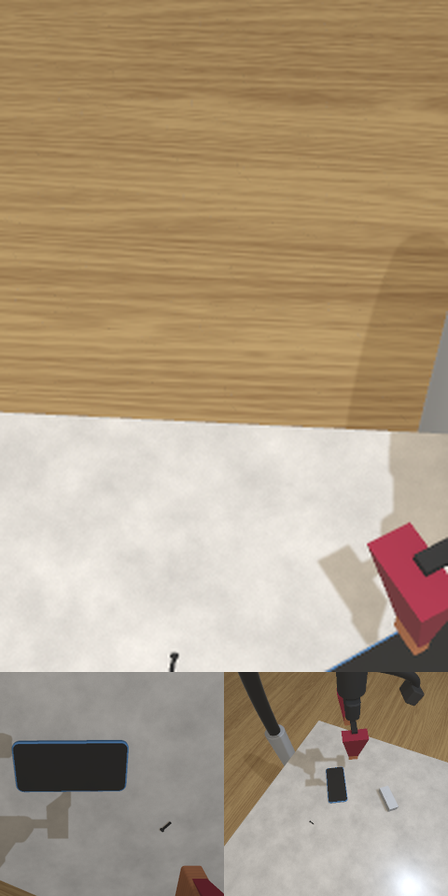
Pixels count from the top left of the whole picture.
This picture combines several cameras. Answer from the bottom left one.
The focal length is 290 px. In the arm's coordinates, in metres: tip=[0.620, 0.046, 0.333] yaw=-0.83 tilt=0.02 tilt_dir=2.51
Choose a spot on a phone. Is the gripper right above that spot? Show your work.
Phone: at (71, 765)
Going straight down, the gripper lands at: (78, 728)
Gap right in the image ≈ -0.010 m
Gap up in the image ≈ -0.046 m
Image right, in the arm's axes = (cos(yaw), sin(yaw)) = (cos(-0.83), sin(-0.83)) = (0.675, -0.738)
Image up, in the arm's axes = (-sin(yaw), cos(yaw)) = (0.738, 0.675)
Move = gap right × image right + gap up × image up = -0.010 × (0.675, -0.738) + (-0.046) × (0.738, 0.675) = (-0.041, -0.024) m
New position = tip + move = (0.620, 0.046) + (-0.041, -0.024) = (0.579, 0.022) m
Distance to move = √((-0.041)² + (-0.024)²) = 0.048 m
Lined up (within 0.02 m)? 0.048 ≥ 0.02, so no
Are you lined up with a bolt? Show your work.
Bolt: at (165, 827)
Going straight down, the gripper lands at: (78, 728)
Gap right in the image ≈ 0.123 m
Gap up in the image ≈ -0.141 m
Image right, in the arm's axes = (cos(yaw), sin(yaw)) = (cos(-0.83), sin(-0.83)) = (0.675, -0.738)
Image up, in the arm's axes = (-sin(yaw), cos(yaw)) = (0.738, 0.675)
Move = gap right × image right + gap up × image up = 0.123 × (0.675, -0.738) + (-0.141) × (0.738, 0.675) = (-0.021, -0.186) m
New position = tip + move = (0.620, 0.046) + (-0.021, -0.186) = (0.599, -0.140) m
Distance to move = √((-0.021)² + (-0.186)²) = 0.187 m
Lined up (within 0.02 m)? 0.187 ≥ 0.02, so no
